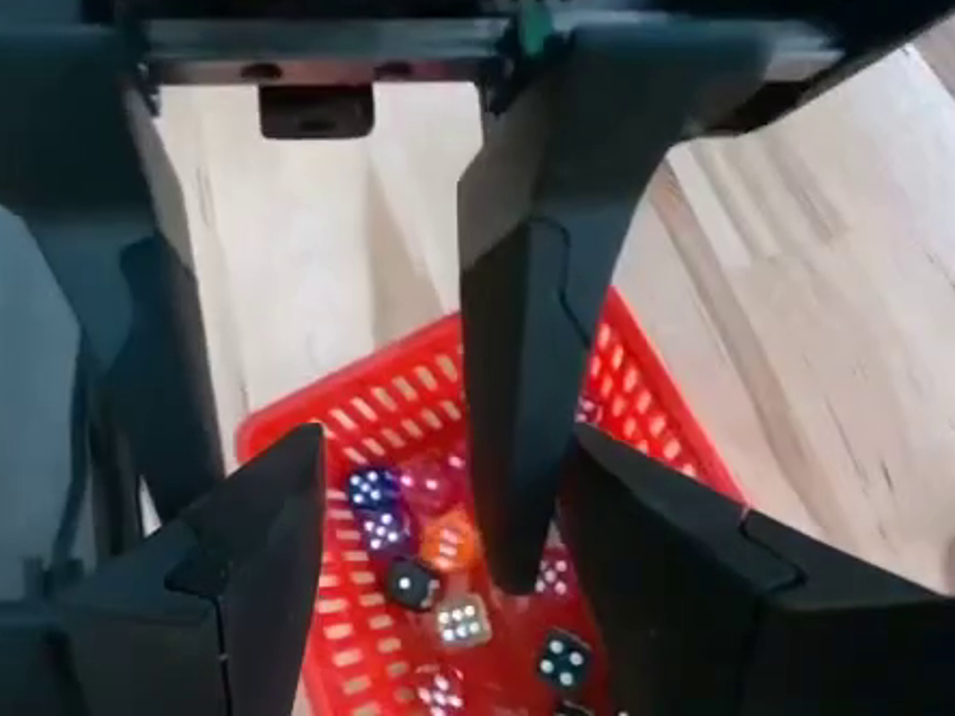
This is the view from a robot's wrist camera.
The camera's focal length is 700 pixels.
Q: Distance of the orange die seen at (x=449, y=551) from the gripper fingertips?
[A] 12.1 centimetres
[B] 6.0 centimetres
A: A
Q: sideways offset the basket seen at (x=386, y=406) vs gripper
A: Left by 1.1 centimetres
Q: How big is the gap between the gripper tips and the purple die seen at (x=374, y=482)?
[A] 25.2 centimetres
[B] 12.6 centimetres
[C] 50.7 centimetres
A: B
Q: So how far away from us is the basket in this picture?
[A] 97.1 centimetres
[B] 45.8 centimetres
[C] 21.6 centimetres
A: C
